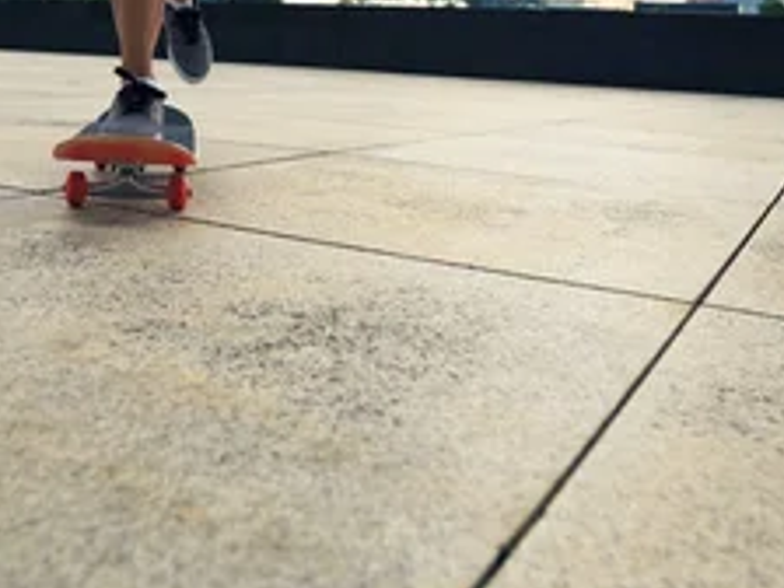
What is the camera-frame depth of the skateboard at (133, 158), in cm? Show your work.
Edges: (52, 153), (196, 153)
Actual size parallel to the image plane ≈ 32.0 cm
Size in pixels = 196 - 52 = 144 px
Focal length ≈ 940 px
Distance = focal length * actual size / size in pixels = 940 * 32.0 / 144 = 208.9 cm
